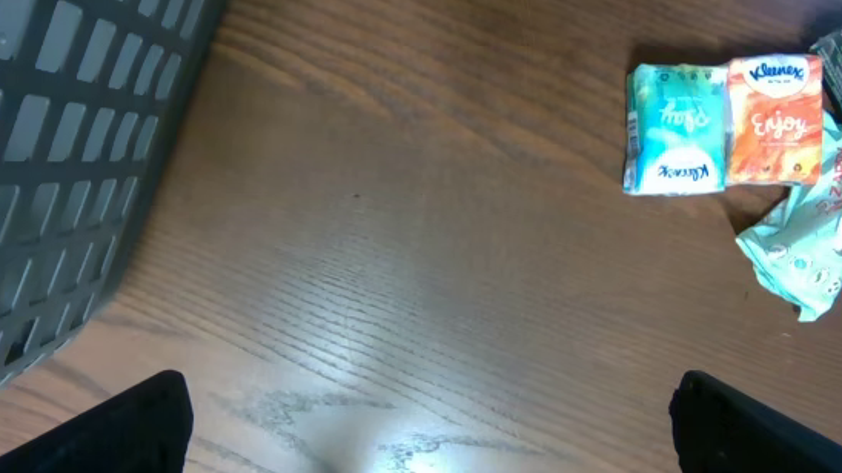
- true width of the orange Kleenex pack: 5.0 centimeters.
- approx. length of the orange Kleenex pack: 7.3 centimeters.
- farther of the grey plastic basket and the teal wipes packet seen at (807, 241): The teal wipes packet.
